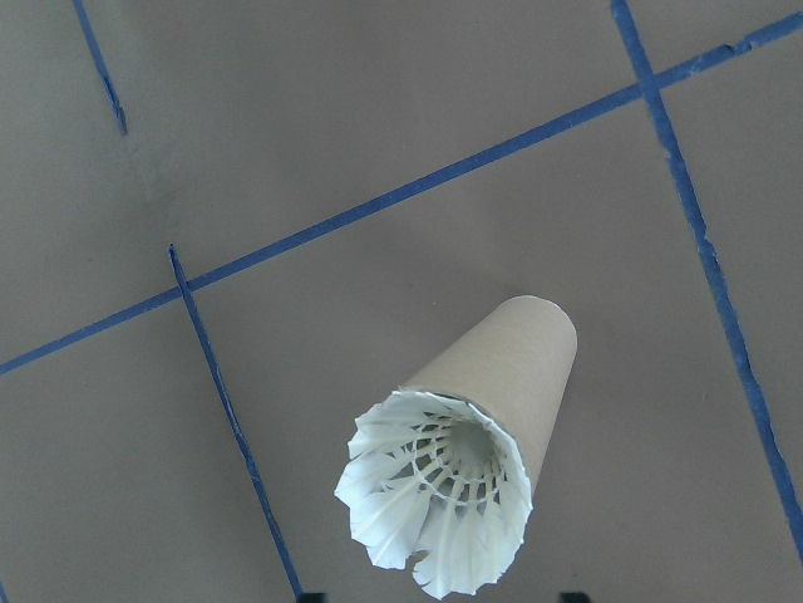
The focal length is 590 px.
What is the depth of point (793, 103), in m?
0.348
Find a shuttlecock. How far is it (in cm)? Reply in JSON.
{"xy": [436, 484], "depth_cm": 24.7}
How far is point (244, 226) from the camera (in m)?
0.492
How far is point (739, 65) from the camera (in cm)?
35.4
